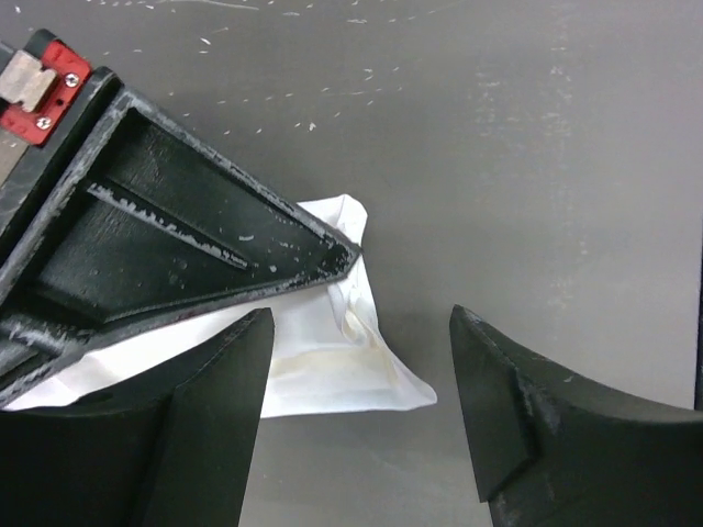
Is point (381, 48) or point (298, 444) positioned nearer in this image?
point (381, 48)

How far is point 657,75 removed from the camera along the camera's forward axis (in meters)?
0.14

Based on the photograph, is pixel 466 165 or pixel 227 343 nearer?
pixel 227 343

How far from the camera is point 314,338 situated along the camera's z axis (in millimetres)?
169

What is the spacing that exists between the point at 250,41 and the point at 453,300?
0.13 metres

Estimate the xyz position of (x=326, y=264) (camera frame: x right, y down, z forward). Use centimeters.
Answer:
(-1.0, 0.0, 13.7)

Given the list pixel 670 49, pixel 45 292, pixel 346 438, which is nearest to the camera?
pixel 45 292

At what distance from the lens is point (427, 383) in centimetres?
16.6

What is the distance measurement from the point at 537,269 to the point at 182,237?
0.12 m

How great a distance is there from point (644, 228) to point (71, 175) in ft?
0.55

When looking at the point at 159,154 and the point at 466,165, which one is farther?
the point at 466,165

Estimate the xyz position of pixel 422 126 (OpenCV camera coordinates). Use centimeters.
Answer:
(2.4, -5.0, 15.6)

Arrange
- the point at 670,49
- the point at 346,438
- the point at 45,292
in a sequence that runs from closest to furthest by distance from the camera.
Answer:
the point at 45,292, the point at 670,49, the point at 346,438

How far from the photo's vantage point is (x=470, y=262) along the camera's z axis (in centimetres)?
15.7

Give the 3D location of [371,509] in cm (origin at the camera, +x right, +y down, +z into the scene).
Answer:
(0.6, 10.2, 17.7)

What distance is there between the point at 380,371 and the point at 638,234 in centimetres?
10.3

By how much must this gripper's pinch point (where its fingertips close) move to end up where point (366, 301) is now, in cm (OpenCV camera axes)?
(0.3, -0.5, 1.7)

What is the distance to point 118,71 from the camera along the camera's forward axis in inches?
7.15

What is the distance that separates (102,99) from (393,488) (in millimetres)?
167

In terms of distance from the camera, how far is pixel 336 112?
16.3 centimetres

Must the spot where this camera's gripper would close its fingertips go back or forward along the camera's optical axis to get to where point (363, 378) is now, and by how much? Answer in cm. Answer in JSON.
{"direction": "forward", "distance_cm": 1.9}

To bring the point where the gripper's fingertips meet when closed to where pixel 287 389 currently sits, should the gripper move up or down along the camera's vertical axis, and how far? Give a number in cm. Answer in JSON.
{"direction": "down", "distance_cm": 3.2}

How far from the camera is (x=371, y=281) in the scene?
0.547 feet

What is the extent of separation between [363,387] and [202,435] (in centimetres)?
9.0

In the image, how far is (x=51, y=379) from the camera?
20.0 cm

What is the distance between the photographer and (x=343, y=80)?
0.16 meters

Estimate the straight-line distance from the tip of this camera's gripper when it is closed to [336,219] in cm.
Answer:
4.0
